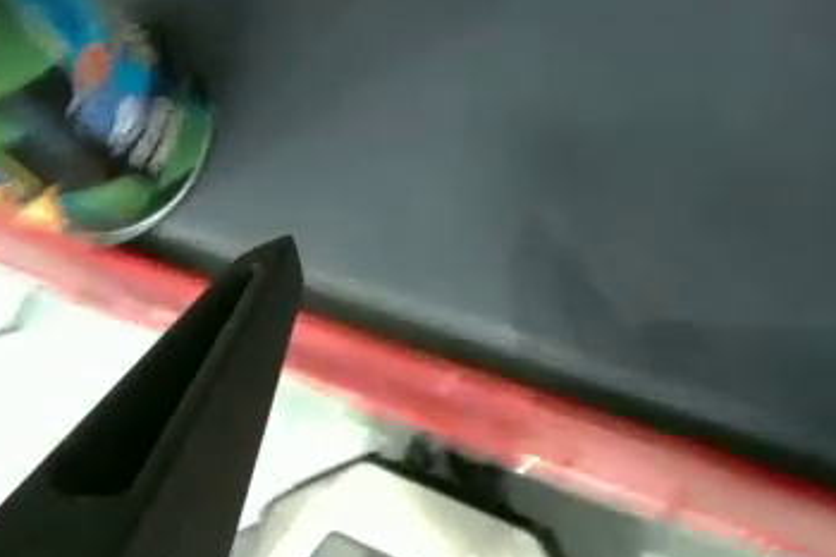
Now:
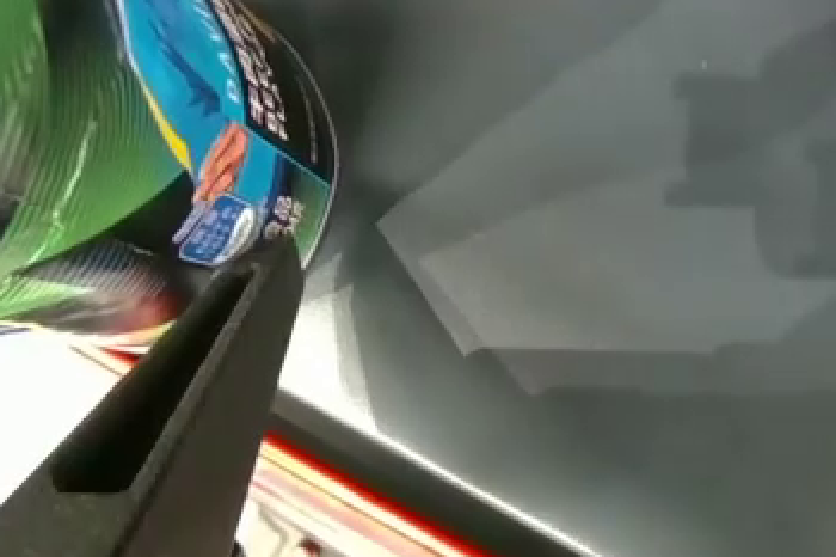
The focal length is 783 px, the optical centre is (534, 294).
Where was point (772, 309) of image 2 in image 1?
[462, 118]
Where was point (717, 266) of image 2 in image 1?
[423, 99]
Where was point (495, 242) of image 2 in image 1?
[290, 123]
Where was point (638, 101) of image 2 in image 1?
[361, 10]
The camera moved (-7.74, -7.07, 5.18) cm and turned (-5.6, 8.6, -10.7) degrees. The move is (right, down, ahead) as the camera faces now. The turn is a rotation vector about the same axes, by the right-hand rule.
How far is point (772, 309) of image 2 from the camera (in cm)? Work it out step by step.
Same point in image 1: (462, 118)
Lens distortion: small
Corrected for the turn = (462, 118) rotated by (5.6, -8.6, 10.7) degrees = (381, 9)
Disparity in x = 381 - 772 = -391 px
Pixels from centre = 381 - 534 = -153 px
Depth = (focal length * move right - pixels from centre * move ahead) / disparity = (783 * (-7.74) - (-153) * 5.18) / (-391) = (-6060.42 - (-792.54)) / (-391) = -5267.88 / (-391) = 13.5 cm
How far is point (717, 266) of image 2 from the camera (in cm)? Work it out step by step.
Same point in image 1: (423, 99)
Lens distortion: small
Corrected for the turn = (423, 99) rotated by (5.6, -8.6, 10.7) degrees = (343, -22)
Disparity in x = 343 - 717 = -374 px
Pixels from centre = 343 - 534 = -191 px
Depth = (focal length * move right - pixels from centre * move ahead) / disparity = (783 * (-7.74) - (-191) * 5.18) / (-374) = (-6060.42 - (-989.38)) / (-374) = -5071.04 / (-374) = 13.6 cm
